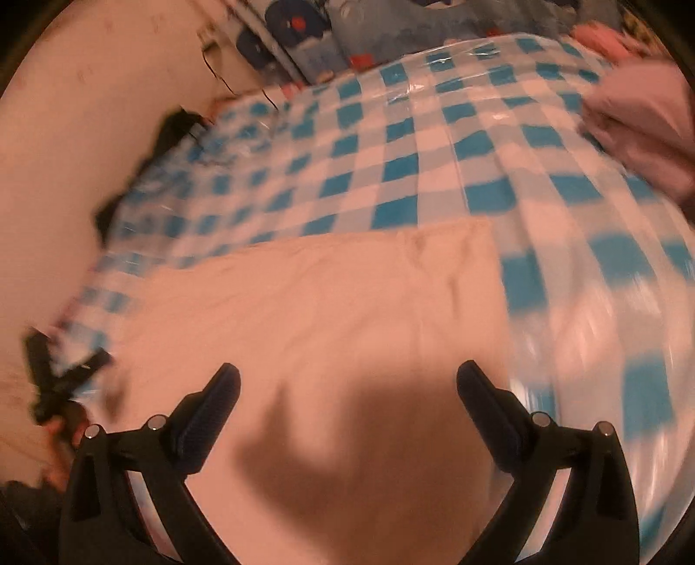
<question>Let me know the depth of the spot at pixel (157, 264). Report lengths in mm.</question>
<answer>Roughly 534 mm.</answer>
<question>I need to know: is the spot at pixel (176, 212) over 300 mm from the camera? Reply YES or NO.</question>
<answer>YES.</answer>
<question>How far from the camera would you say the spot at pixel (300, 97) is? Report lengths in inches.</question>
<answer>The spot at pixel (300, 97) sits about 24.8 in away.</answer>
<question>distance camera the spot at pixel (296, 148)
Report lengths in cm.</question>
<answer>That's 54.1 cm.</answer>
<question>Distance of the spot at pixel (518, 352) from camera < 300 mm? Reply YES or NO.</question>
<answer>YES.</answer>
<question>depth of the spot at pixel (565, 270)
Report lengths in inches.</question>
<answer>The camera is 6.3 in from the spot at pixel (565, 270).</answer>
